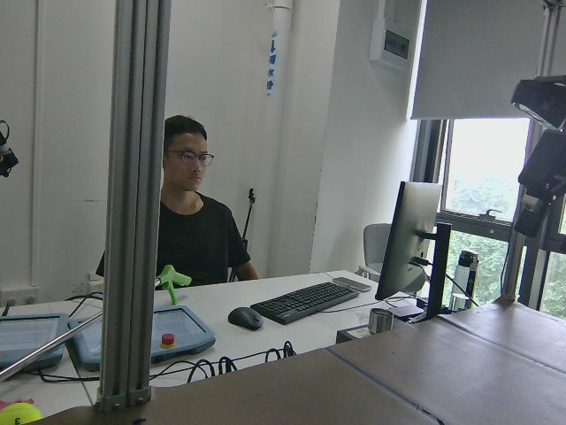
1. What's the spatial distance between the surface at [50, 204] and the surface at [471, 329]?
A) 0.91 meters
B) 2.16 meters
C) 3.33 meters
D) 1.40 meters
B
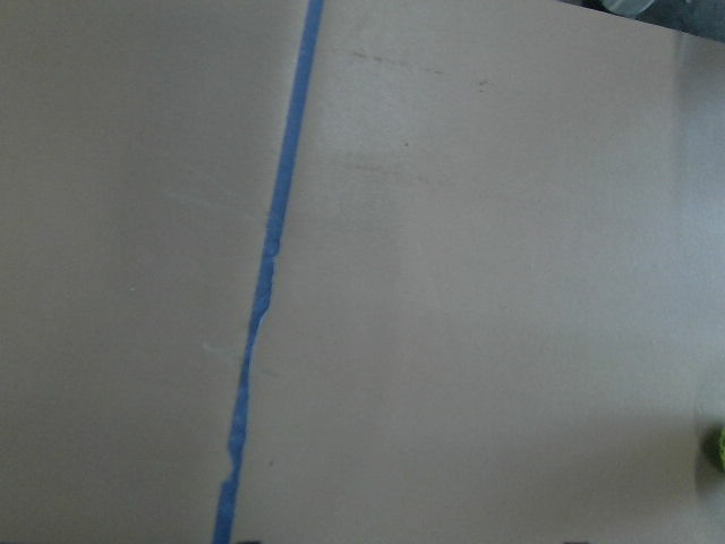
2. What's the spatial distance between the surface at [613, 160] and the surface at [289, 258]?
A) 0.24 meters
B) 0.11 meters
A
